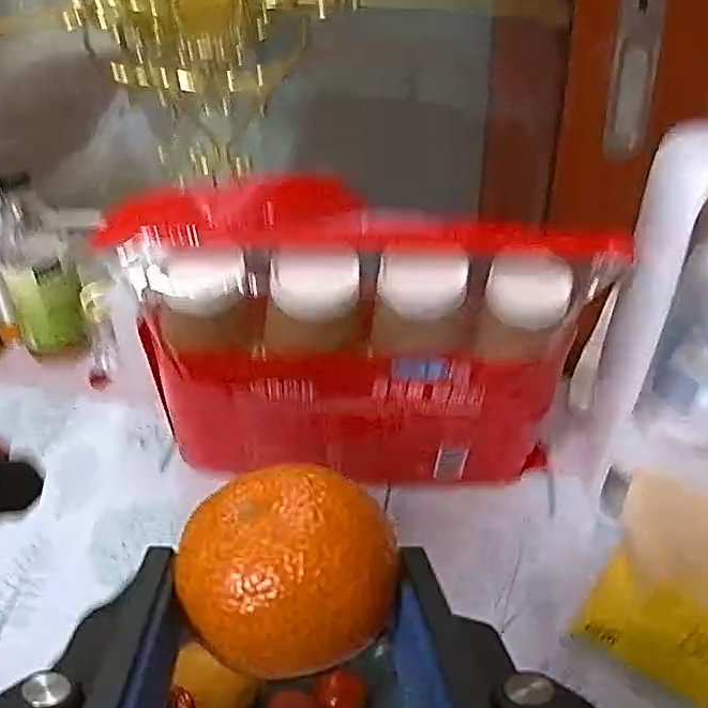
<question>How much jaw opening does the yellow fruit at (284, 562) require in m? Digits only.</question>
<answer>0.036</answer>
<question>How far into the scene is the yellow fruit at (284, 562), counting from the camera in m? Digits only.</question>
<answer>0.096</answer>
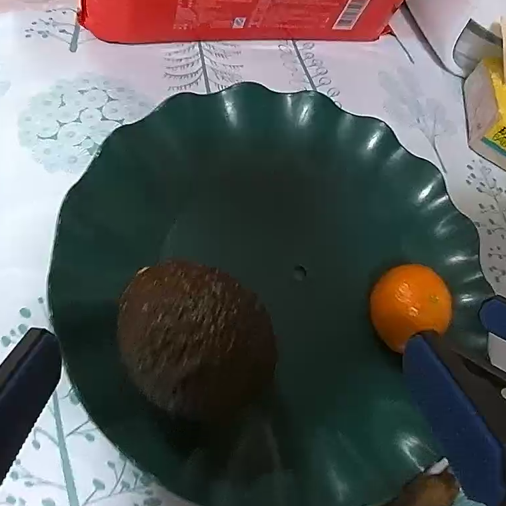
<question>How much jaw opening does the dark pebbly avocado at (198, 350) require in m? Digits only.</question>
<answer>0.061</answer>
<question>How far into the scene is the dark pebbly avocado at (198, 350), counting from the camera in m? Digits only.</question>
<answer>0.132</answer>
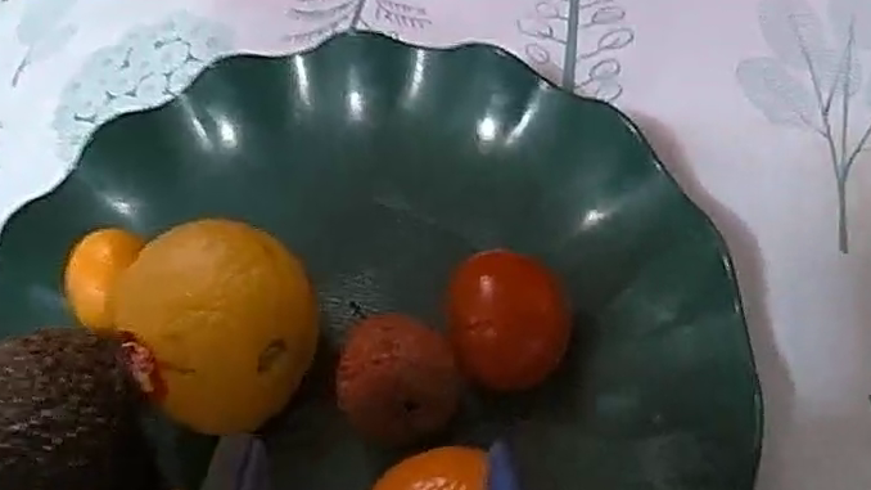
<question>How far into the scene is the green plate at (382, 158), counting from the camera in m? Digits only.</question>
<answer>0.246</answer>
